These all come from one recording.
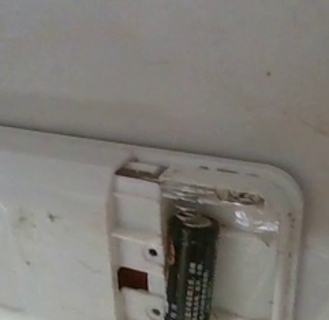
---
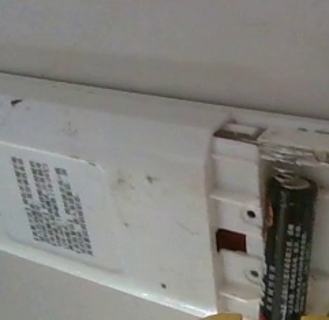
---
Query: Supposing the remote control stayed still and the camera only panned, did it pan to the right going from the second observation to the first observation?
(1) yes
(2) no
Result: 1
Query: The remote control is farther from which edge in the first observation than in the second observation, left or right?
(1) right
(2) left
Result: 1
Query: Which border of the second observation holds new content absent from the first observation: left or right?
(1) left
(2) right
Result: 1
